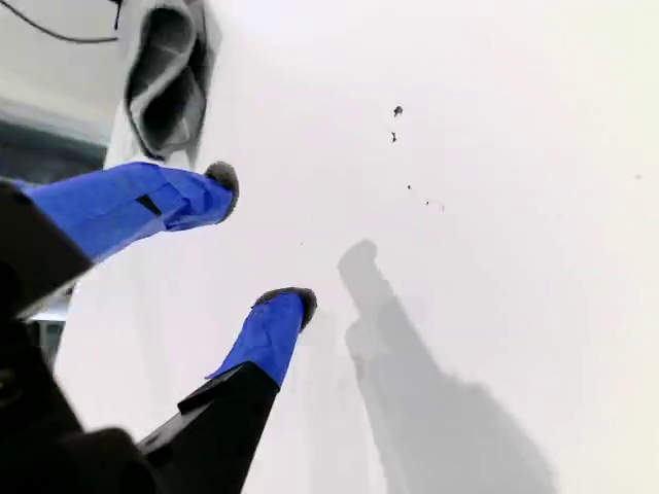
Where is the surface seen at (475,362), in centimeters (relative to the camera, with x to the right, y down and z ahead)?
(3.4, 2.8, 11.1)

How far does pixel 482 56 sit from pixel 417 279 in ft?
0.199

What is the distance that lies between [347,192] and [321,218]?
0.048 ft

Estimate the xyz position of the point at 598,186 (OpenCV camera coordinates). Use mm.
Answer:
(54, -12, 95)

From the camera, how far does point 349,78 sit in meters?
0.163

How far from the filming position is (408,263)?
130mm

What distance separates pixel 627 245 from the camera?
90mm

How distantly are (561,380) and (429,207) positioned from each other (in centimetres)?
5.3

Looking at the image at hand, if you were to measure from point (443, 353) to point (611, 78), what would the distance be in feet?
0.235

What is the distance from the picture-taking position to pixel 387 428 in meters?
0.129

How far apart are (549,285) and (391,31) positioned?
3.77 inches

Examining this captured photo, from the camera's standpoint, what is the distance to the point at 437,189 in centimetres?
12.6

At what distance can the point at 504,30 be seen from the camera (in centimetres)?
11.7

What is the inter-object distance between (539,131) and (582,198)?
19 mm

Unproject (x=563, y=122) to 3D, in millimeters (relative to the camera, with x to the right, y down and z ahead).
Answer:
(50, -27, 102)

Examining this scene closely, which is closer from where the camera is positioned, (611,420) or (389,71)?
(611,420)

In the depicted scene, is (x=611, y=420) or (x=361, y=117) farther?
(x=361, y=117)

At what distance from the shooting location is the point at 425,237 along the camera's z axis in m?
0.127

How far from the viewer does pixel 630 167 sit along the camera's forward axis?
0.091 metres

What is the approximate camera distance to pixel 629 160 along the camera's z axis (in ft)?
0.300

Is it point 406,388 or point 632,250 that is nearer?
point 632,250
